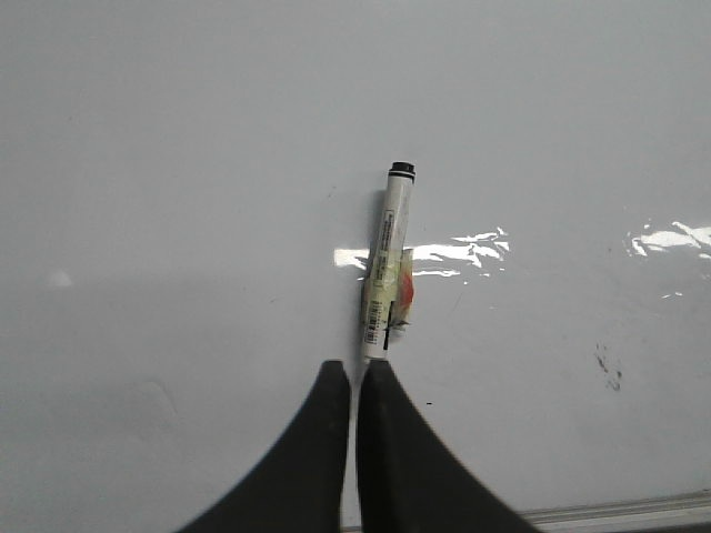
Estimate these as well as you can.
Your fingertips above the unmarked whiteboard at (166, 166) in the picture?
No

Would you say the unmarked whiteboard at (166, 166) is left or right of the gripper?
Left

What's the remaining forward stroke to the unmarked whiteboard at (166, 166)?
~22.3 cm

